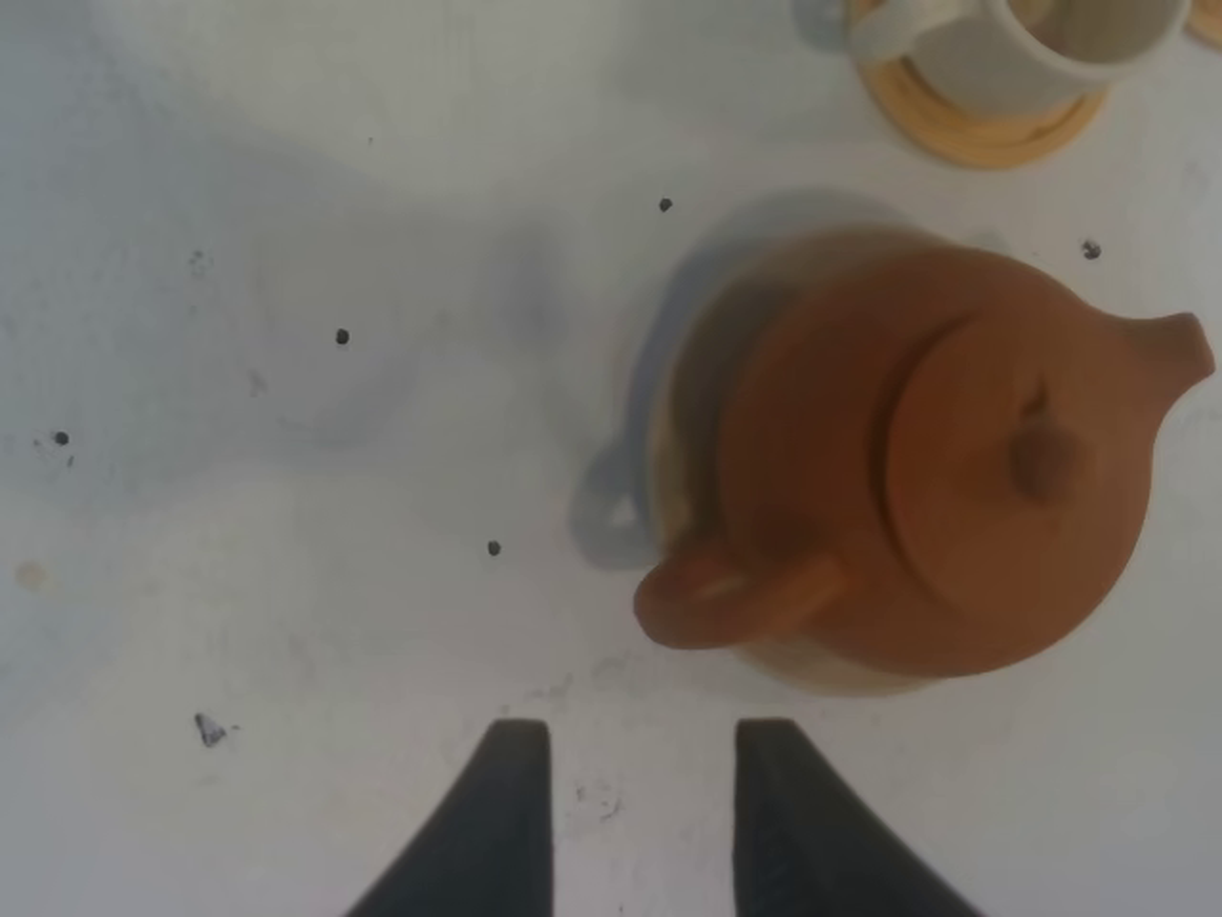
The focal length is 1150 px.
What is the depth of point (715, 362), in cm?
25.4
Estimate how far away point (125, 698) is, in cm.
23.9
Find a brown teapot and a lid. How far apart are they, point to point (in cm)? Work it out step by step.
Brown teapot: pixel (940, 425), depth ≈ 21.2 cm
Lid: pixel (1016, 457), depth ≈ 21.2 cm
Difference across the image ≈ 1.5 cm
Depth difference = 21.2 − 21.2 = 0.0 cm
Total distance = √(difference across the image² + depth difference²) = √(1.5² + 0.0²) = 1.5 cm
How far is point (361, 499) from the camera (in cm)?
25.2
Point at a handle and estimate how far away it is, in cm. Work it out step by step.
Position in the image: (697, 602)
Edge pixels: (637, 609), (840, 565)
Size in the image = √((840 − 637)² + (609 − 565)²) = 208 px
Actual size ≈ 4.3 cm
Distance = focal length × actual size ÷ size in the image = 1150 × 4.3 ÷ 208 = 23.8 cm
